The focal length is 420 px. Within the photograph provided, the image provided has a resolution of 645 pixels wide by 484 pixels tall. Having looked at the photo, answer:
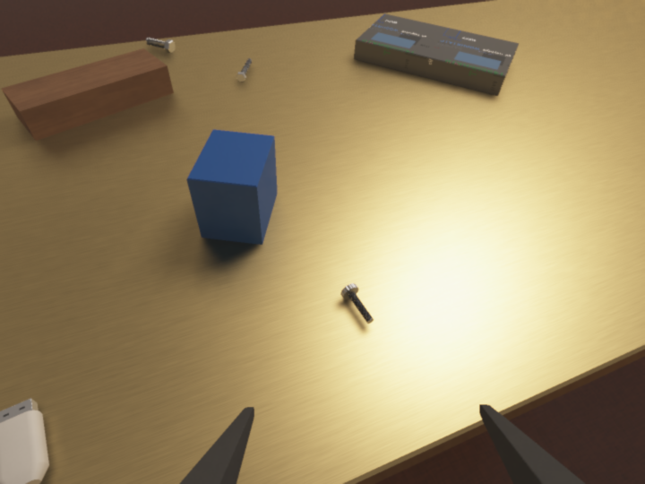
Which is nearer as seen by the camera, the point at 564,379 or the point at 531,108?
the point at 564,379

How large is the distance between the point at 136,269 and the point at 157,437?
11.4 cm

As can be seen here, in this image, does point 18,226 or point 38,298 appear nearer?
point 38,298

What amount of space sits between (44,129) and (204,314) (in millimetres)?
251

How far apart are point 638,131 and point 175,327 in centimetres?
47.3

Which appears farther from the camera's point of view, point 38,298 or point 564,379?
point 38,298

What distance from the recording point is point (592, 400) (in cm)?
101.7

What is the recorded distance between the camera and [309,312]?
26.4cm

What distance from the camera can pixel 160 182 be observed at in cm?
34.1

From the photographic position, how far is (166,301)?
10.42 inches

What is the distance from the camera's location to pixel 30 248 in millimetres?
289

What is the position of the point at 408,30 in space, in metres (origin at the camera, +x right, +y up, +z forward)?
(0.106, 0.258, 0.511)

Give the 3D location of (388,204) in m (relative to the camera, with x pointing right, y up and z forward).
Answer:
(0.053, 0.030, 0.334)

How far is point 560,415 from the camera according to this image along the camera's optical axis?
98.9 cm

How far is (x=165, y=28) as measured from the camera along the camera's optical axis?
7.754 feet

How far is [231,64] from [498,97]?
304mm

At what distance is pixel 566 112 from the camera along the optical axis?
442 millimetres

